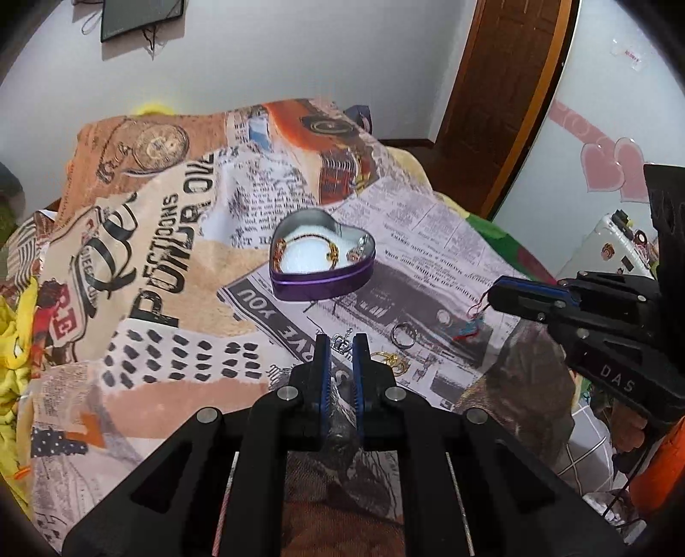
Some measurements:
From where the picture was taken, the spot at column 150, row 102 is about 78.8 centimeters away.
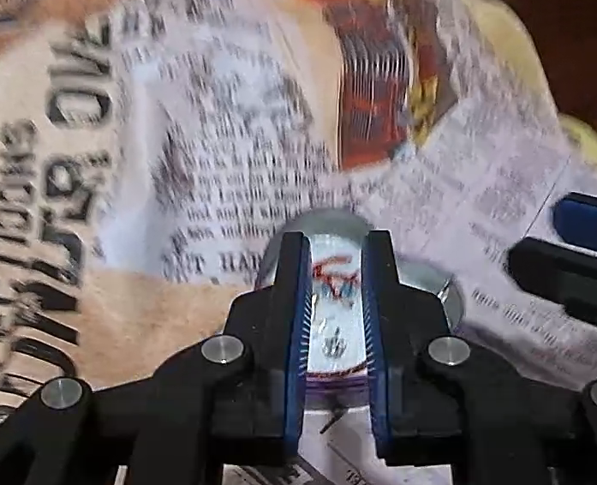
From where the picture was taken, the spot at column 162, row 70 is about 30.3 centimeters away.
